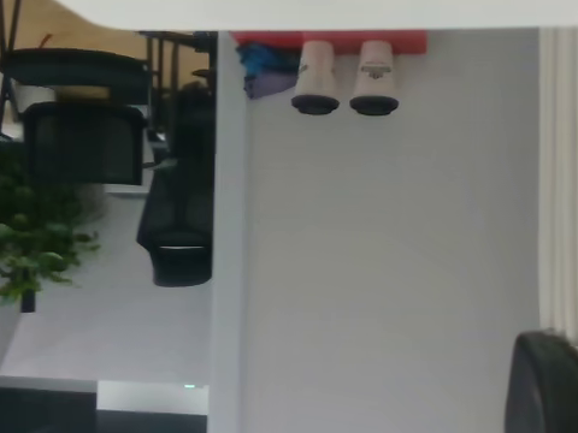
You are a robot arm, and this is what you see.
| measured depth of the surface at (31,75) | 2.4 metres |
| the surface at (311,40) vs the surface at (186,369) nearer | The surface at (311,40) |
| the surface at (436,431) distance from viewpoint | 1.4 metres |
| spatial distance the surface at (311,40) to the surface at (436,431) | 0.8 metres |
